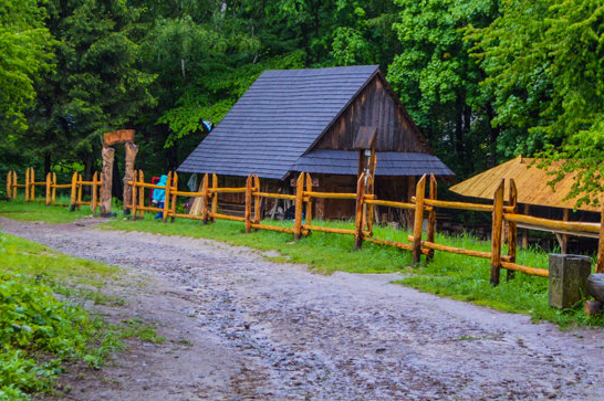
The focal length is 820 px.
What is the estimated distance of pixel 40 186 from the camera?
115ft

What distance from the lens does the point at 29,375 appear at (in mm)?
5697

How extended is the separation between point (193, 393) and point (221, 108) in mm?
30368

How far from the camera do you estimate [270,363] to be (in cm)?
750

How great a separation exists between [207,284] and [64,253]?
3.75 meters

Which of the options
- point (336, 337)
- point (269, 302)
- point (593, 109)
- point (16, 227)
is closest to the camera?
point (336, 337)

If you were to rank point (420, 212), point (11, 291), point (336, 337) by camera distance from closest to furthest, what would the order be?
1. point (11, 291)
2. point (336, 337)
3. point (420, 212)

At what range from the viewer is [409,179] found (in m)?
28.6

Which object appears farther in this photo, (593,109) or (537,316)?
(593,109)

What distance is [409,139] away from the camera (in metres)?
28.7

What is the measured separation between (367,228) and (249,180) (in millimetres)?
5359

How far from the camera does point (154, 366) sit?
7.02 metres

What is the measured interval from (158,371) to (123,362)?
0.99ft

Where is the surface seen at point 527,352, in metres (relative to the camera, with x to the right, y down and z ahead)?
(2.22, 1.50, 7.99)

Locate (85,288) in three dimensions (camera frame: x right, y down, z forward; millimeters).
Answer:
(-2482, 1012, 9897)

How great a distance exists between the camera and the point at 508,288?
11.3 metres

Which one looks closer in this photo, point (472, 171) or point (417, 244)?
point (417, 244)

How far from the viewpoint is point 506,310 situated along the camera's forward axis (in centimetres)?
1037

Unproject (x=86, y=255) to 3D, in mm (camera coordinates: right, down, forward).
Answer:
(-3855, 978, 15403)

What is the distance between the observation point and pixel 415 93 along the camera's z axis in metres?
32.2

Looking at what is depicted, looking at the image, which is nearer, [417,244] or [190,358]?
[190,358]

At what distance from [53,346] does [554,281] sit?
601 centimetres

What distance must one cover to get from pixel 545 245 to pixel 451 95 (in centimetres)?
669
